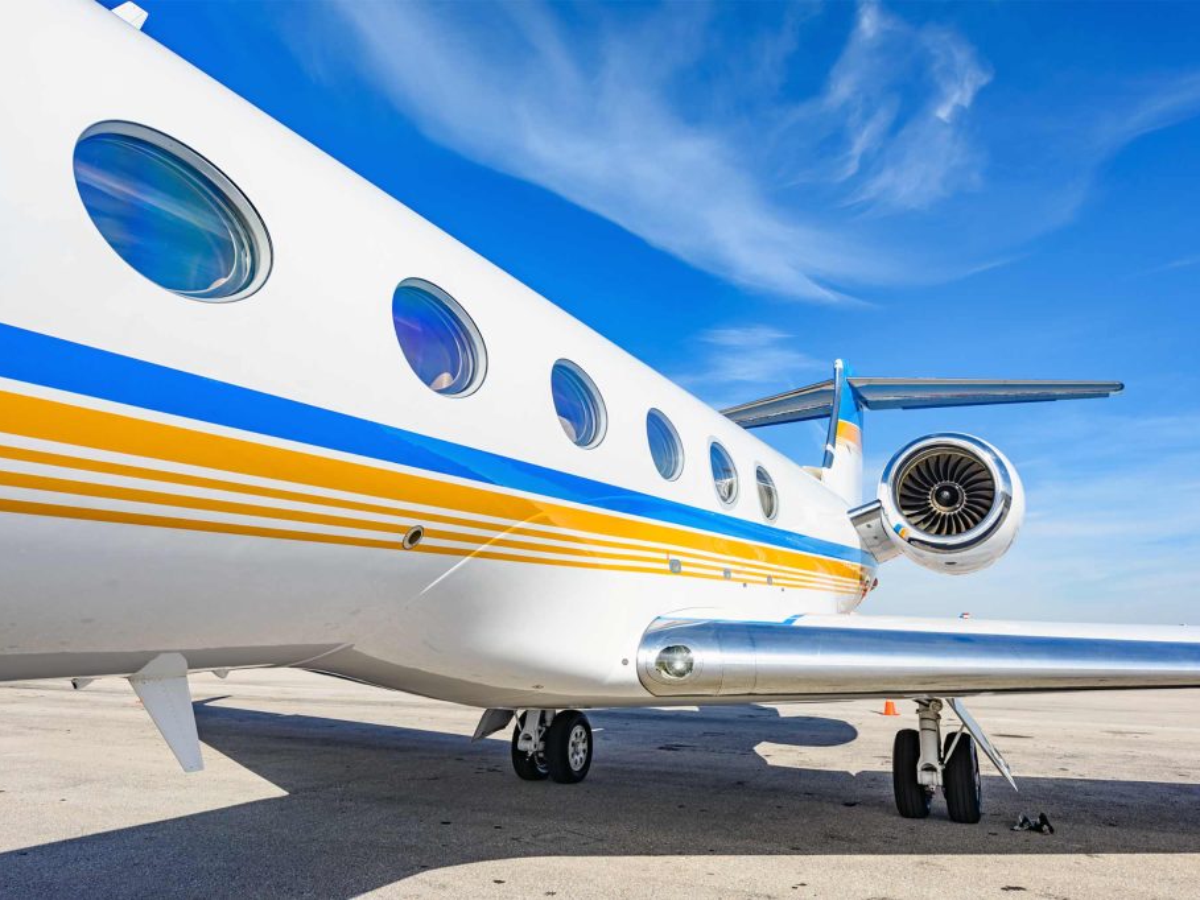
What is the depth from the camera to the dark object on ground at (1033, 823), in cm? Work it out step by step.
Opposite edges: (1012, 826), (1055, 832)
Real size across the line of sight ≈ 28.3 cm
Size in pixels = √((1055 − 1012)² + (832 − 826)²) = 43 px
Focal length ≈ 920 px
Depth = focal length × real size / size in pixels = 920 × 28.3 / 43 = 605.5 cm
